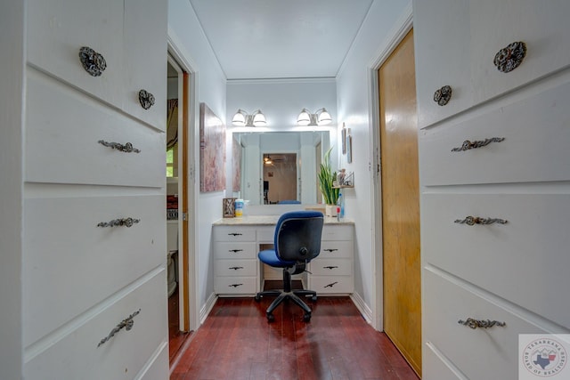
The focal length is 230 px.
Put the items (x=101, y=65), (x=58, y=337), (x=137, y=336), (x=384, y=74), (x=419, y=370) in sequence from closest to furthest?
1. (x=58, y=337)
2. (x=101, y=65)
3. (x=137, y=336)
4. (x=419, y=370)
5. (x=384, y=74)

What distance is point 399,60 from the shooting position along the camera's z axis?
1517 mm

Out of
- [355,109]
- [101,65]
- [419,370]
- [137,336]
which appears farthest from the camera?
[355,109]

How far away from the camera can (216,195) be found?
8.38 feet

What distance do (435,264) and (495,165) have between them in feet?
1.34

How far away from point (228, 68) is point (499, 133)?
107 inches

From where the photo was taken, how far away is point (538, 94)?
0.49 meters

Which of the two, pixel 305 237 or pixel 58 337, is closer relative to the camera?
pixel 58 337

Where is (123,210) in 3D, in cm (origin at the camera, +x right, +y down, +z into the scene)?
(-48, 6, 69)

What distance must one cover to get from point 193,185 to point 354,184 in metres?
1.50

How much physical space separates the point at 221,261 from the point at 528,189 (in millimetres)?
2312

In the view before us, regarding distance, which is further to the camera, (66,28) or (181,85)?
(181,85)

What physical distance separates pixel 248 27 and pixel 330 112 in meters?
1.38

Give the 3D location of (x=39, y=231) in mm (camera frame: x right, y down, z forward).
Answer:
(-472, 80, 448)

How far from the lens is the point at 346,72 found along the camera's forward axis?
2502mm

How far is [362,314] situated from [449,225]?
1645 millimetres

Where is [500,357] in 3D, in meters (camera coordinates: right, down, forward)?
(0.54, 0.42, 0.59)

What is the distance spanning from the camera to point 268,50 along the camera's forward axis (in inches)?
92.8

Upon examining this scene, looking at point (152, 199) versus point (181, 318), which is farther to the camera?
point (181, 318)

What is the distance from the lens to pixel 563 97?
0.46 metres

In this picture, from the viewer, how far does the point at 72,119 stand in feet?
1.72

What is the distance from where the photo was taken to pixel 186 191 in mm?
1876

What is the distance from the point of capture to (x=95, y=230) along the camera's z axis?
23.4 inches
